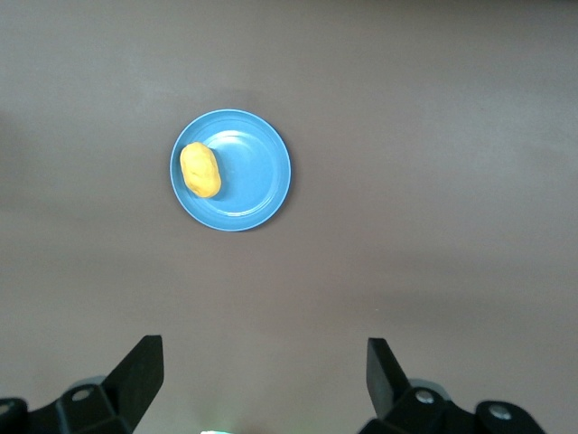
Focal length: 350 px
Query: Which side edge of the image, left or right, would the yellow potato seen at (x=200, y=169) reach if pushed sideways along the longest route out?
Result: Right
Query: If the camera pans steadily, which direction, left or right, keeps the yellow potato seen at (x=200, y=169) in view the longest?
Result: Left
